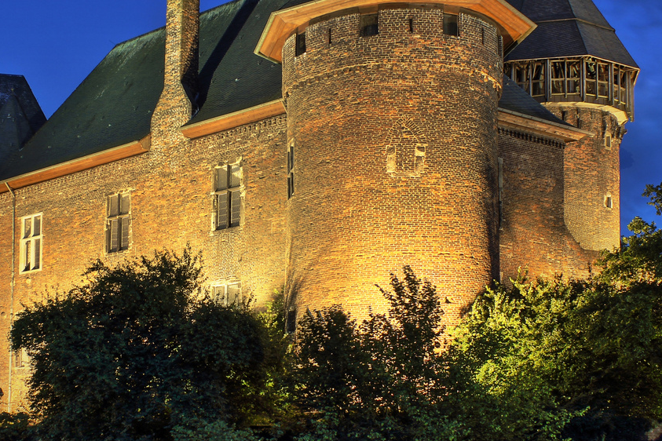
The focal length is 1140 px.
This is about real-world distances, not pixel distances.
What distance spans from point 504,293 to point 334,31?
6126 mm

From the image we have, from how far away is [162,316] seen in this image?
18.3 meters

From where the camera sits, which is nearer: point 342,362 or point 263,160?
point 342,362

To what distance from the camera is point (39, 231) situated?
106 feet

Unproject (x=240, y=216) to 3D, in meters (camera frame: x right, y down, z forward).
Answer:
(-2.08, -0.08, 26.31)

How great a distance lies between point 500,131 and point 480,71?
455 cm

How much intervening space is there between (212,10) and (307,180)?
11.5 meters

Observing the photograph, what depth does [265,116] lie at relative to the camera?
25901 millimetres

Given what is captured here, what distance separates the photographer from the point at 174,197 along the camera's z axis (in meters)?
28.3

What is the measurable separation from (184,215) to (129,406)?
10.6 meters

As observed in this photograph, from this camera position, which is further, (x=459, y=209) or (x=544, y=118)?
(x=544, y=118)

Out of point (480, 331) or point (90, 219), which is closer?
point (480, 331)

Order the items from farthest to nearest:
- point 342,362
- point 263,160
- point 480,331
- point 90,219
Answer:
point 90,219
point 263,160
point 480,331
point 342,362

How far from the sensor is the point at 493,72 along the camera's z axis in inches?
930

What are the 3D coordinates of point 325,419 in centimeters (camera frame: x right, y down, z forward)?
(-8, 265, 1536)

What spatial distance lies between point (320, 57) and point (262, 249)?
4.89m

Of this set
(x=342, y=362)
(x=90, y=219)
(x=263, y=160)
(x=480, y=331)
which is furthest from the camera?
(x=90, y=219)

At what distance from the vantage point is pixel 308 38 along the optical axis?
76.7ft

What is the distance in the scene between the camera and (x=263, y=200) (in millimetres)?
25747

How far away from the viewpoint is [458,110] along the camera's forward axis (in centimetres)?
2247

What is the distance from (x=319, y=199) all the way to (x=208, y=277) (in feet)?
17.5

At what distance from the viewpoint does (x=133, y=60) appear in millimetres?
34478

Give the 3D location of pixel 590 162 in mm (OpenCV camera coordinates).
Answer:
(7806, -1786, 35340)
